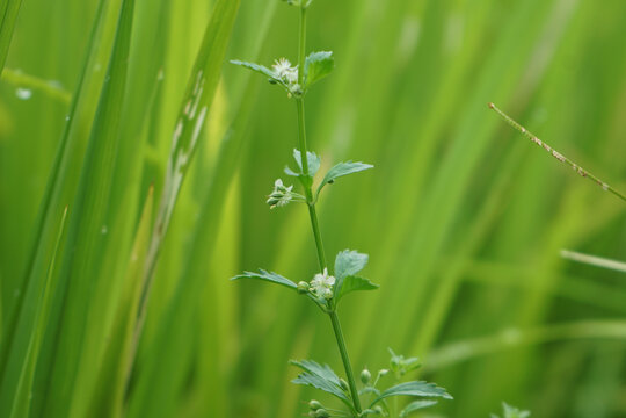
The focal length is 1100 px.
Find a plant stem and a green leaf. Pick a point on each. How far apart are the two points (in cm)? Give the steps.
Plant stem: pixel (346, 359), depth ≈ 25.7 cm
Green leaf: pixel (414, 390), depth ≈ 26.4 cm
Offset across the image ≈ 1.9 cm
Depth offset = 26.4 − 25.7 = 0.7 cm
Total distance = √(offset across the image² + depth offset²) = √(1.9² + 0.7²) = 2.0 cm
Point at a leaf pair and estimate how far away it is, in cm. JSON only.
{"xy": [341, 275], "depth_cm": 26.6}
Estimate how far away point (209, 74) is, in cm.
34.1
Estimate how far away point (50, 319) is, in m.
0.324
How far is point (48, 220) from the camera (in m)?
0.325
